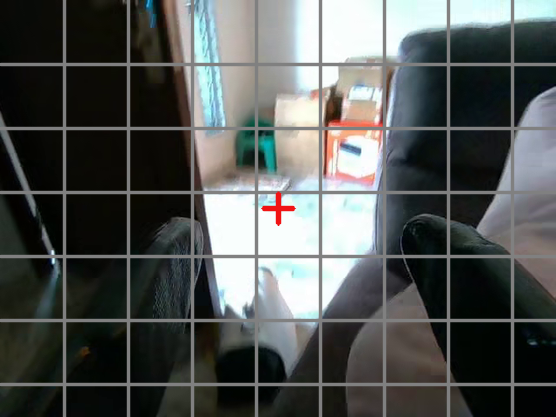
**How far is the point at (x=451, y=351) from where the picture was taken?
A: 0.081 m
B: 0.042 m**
A

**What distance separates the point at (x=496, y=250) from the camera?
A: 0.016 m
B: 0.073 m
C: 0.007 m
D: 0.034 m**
B

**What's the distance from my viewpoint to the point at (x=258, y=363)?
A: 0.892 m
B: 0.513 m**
A

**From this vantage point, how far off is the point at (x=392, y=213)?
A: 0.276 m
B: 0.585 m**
B

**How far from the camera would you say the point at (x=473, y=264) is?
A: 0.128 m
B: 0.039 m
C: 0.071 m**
C

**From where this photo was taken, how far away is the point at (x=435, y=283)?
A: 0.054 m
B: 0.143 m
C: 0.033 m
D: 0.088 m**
D

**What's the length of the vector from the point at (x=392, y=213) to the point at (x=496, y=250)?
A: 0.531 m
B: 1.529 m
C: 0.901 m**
A

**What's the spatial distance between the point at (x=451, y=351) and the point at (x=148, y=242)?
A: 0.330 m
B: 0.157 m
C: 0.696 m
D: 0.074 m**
D

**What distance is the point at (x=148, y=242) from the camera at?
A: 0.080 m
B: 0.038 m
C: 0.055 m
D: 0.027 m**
A

